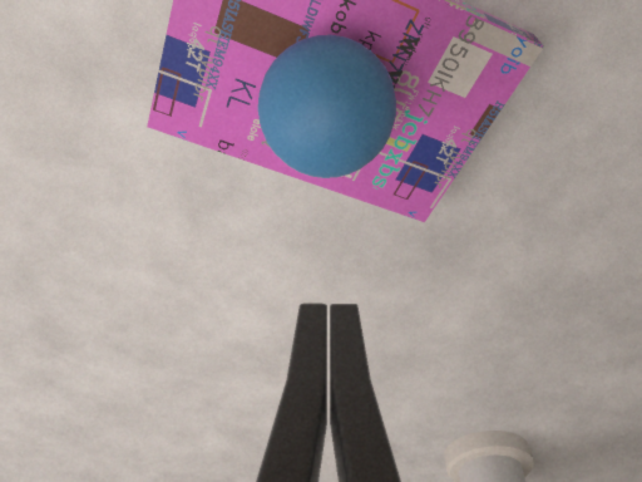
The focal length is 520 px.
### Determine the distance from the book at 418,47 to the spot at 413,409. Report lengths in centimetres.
36.6 centimetres

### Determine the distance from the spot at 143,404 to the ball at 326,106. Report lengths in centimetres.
40.9 centimetres

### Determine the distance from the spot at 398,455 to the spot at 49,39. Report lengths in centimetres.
50.5 centimetres

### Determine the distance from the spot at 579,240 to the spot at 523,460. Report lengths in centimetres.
27.9 centimetres

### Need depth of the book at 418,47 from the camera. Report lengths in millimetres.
268 millimetres

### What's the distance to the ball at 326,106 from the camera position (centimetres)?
22.2 centimetres

